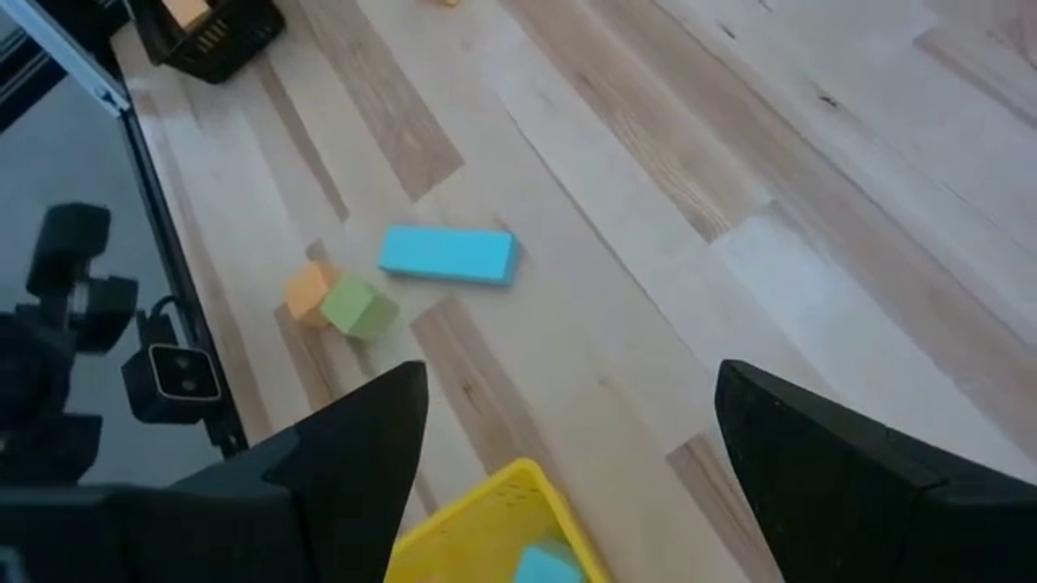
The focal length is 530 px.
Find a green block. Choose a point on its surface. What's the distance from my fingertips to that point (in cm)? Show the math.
Where the fingertips would meet: at (577, 385), depth ≈ 10.9 cm
Green block: at (358, 308), depth ≈ 32.5 cm
Ahead = object depth - fingertip depth = 32.5 - 10.9 = 21.6 cm
Right of the fingertips ≈ -11.4 cm
Down from the fingertips ≈ -1.0 cm
Total distance = √(ahead² + right² + down²) = √(21.6² + (-11.4)² + (-1.0)²) = 24.4 cm
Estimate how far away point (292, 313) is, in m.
0.341
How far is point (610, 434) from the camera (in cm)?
28.6
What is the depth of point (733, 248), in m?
0.291
